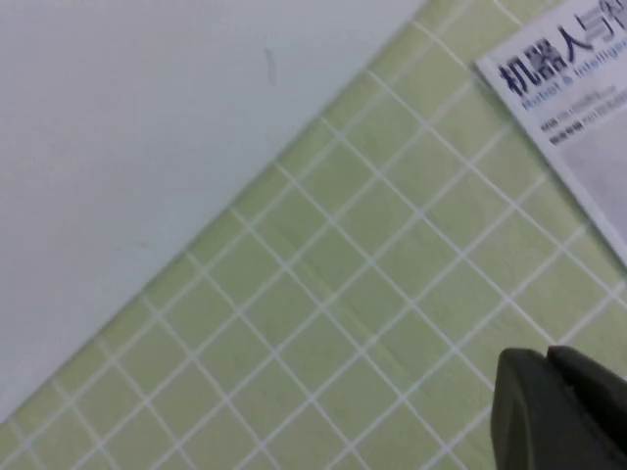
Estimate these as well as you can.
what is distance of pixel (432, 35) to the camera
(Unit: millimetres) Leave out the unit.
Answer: 453
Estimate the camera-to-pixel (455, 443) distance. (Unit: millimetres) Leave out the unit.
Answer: 394
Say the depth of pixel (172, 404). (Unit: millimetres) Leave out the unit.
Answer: 445
